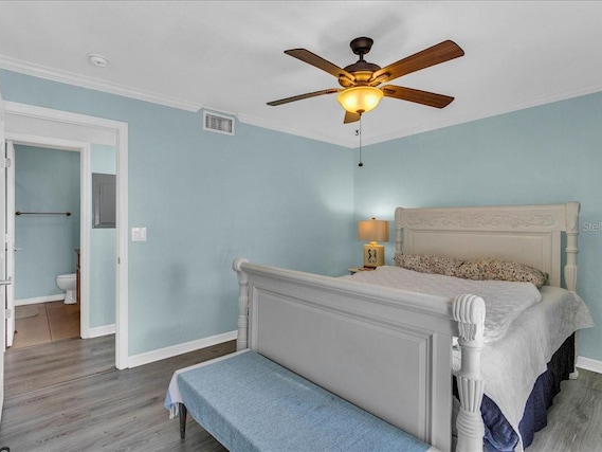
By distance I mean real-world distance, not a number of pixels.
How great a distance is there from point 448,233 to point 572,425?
1934 mm

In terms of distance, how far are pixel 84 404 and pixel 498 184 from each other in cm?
403

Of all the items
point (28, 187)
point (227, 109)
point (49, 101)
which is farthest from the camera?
point (28, 187)

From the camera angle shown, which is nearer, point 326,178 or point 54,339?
point 54,339

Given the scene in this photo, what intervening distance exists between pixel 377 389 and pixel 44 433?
2.00 m

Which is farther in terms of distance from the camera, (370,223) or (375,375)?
(370,223)

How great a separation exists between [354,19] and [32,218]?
546cm

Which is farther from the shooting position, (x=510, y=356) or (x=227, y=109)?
(x=227, y=109)

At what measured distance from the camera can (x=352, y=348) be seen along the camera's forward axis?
5.55 ft

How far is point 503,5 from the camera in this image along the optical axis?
5.92 ft

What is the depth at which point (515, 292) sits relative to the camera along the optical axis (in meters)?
2.46

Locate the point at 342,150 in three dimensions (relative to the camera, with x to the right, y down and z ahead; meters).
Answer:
(0.57, -1.04, 4.72)

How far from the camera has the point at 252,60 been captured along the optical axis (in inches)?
94.4

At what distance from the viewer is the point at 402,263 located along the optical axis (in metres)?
3.68

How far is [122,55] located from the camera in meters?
2.32

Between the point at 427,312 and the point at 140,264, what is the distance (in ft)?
8.25

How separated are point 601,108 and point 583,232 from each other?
41.1 inches

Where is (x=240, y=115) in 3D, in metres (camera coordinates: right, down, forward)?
(-0.64, -1.17, 3.59)

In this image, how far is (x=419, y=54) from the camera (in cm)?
169

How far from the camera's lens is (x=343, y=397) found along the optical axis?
1.72 m

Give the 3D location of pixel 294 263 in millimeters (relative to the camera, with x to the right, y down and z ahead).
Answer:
(-78, 457, 4171)

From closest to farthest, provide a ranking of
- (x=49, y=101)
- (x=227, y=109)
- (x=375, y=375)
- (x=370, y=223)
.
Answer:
(x=375, y=375)
(x=49, y=101)
(x=227, y=109)
(x=370, y=223)

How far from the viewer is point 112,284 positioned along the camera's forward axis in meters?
3.82
